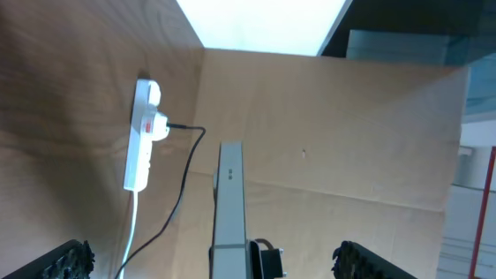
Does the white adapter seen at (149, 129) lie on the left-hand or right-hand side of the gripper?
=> left
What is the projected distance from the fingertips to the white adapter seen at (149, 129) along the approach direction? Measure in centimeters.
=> 39.8 centimeters
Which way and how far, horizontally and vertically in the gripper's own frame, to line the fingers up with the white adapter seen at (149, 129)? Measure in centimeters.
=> left 11.6 centimeters, down 10.6 centimeters
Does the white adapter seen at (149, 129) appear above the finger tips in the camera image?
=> yes
